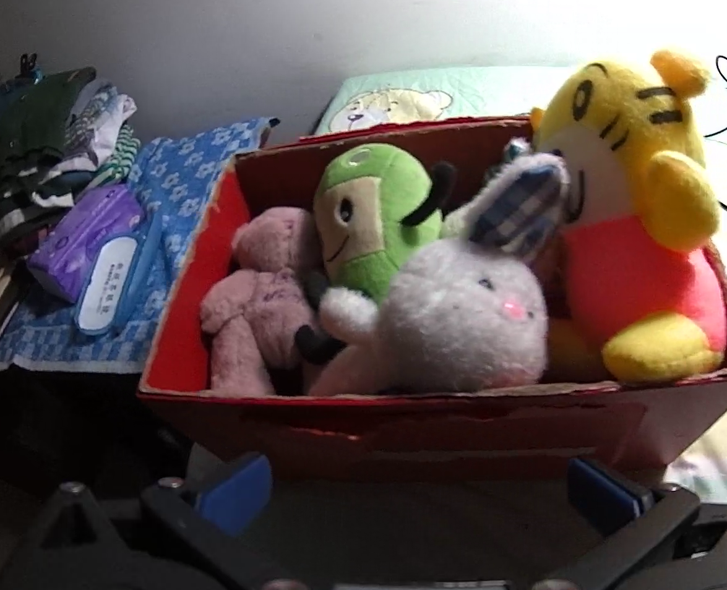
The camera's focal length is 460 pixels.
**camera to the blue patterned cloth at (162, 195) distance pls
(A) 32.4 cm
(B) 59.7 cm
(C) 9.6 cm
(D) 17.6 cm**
(B) 59.7 cm

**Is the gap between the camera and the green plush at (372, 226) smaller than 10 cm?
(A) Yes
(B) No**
(B) No

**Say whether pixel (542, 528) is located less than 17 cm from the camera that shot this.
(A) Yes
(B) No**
(B) No

